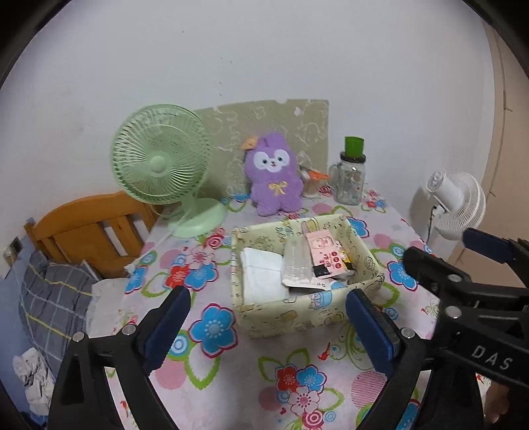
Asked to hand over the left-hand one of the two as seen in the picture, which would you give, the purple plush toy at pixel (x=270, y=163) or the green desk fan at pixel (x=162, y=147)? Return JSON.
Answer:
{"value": "the green desk fan"}
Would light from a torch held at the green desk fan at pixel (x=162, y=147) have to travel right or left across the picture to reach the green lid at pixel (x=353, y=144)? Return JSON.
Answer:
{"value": "right"}
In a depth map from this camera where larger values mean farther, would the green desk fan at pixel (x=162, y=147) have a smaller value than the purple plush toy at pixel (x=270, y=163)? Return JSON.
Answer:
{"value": "yes"}
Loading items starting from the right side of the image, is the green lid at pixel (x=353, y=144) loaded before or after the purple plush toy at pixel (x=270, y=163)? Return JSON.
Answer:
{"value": "before"}
